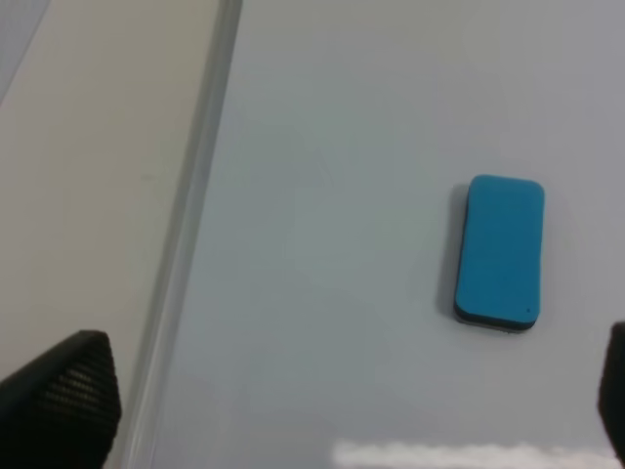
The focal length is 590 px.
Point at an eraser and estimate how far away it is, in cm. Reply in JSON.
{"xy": [500, 250], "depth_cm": 39.6}
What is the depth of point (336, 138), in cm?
45.3
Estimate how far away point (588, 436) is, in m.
0.359
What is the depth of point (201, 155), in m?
0.459
